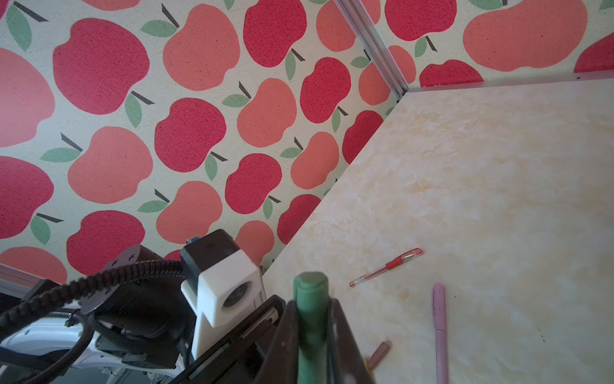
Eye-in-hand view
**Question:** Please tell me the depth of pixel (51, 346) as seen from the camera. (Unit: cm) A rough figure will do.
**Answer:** Its depth is about 28 cm.

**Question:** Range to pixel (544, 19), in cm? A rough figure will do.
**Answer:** Its depth is about 35 cm.

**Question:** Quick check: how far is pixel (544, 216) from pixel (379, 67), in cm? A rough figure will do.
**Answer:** Around 58 cm.

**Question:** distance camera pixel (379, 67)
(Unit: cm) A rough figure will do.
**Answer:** Its depth is about 70 cm.

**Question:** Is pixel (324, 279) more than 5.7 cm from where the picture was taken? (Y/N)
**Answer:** Y

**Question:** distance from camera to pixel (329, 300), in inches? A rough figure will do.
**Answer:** 4 in from the camera.

